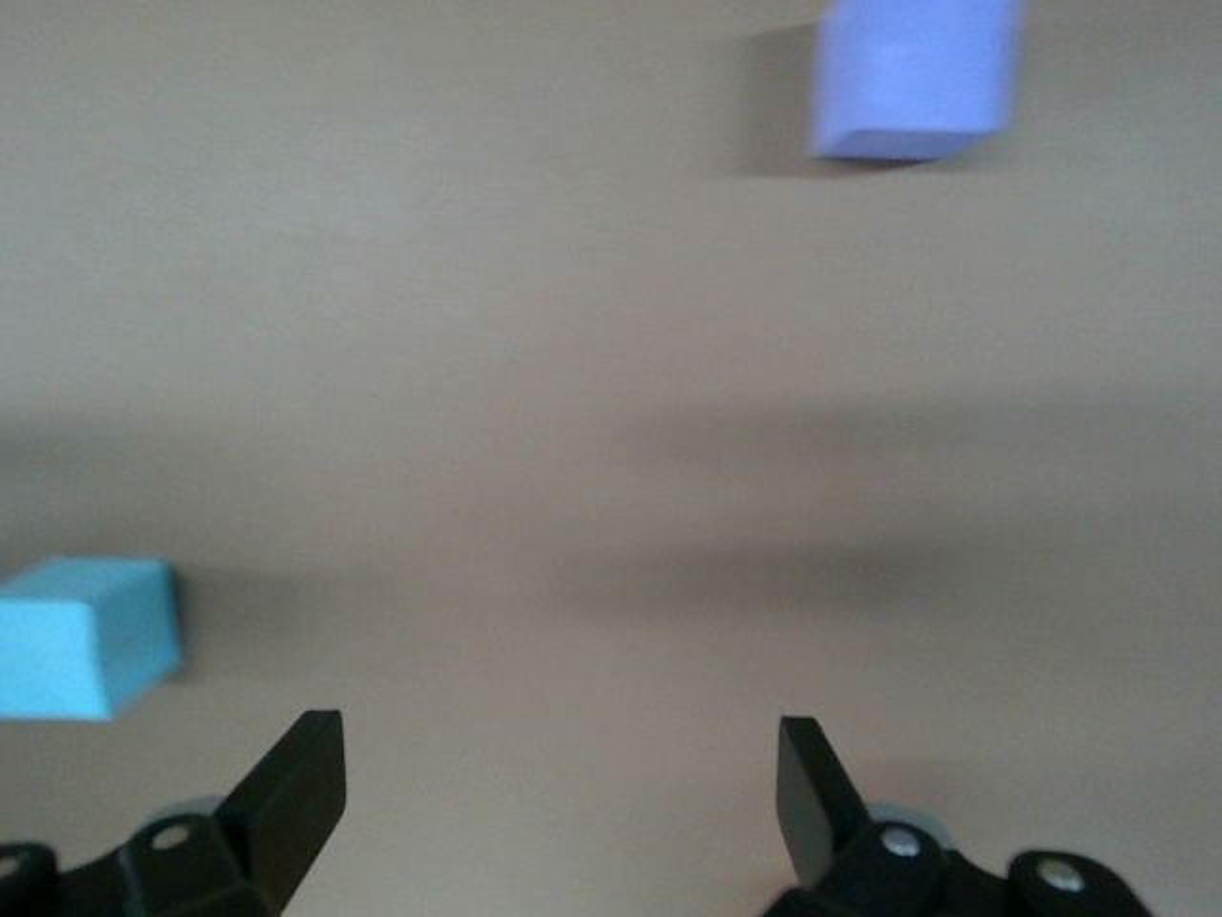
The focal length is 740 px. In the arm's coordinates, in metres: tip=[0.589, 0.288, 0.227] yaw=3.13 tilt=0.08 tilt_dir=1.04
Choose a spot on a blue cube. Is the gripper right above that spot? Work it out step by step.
Blue cube: at (86, 637)
Where the gripper would land: (608, 493)
Error right in the picture ≈ -0.248 m
Error up in the picture ≈ -0.056 m
Picture right, in the arm's axes = (cos(yaw), sin(yaw)) = (cos(3.13), sin(3.13)) = (-1.000, 0.012)
Picture up, in the arm's axes = (-sin(yaw), cos(yaw)) = (-0.012, -1.000)
Move = error right × picture right + error up × picture up = -0.248 × (-1.000, 0.012) + (-0.056) × (-0.012, -1.000) = (0.249, 0.053) m
New position = tip + move = (0.589, 0.288) + (0.249, 0.053) = (0.838, 0.341) m
Length of the move = √(0.249² + 0.053²) = 0.255 m
Lined up (within 0.02 m)? 0.255 ≥ 0.02, so no
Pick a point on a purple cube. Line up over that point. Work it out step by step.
Purple cube: at (915, 79)
Where the gripper would land: (608, 493)
Error right in the picture ≈ 0.127 m
Error up in the picture ≈ 0.183 m
Picture right, in the arm's axes = (cos(yaw), sin(yaw)) = (cos(3.13), sin(3.13)) = (-1.000, 0.012)
Picture up, in the arm's axes = (-sin(yaw), cos(yaw)) = (-0.012, -1.000)
Move = error right × picture right + error up × picture up = 0.127 × (-1.000, 0.012) + 0.183 × (-0.012, -1.000) = (-0.129, -0.181) m
New position = tip + move = (0.589, 0.288) + (-0.129, -0.181) = (0.460, 0.107) m
Length of the move = √((-0.129)² + (-0.181)²) = 0.222 m
Lined up already (within 0.02 m)? 0.222 ≥ 0.02, so no
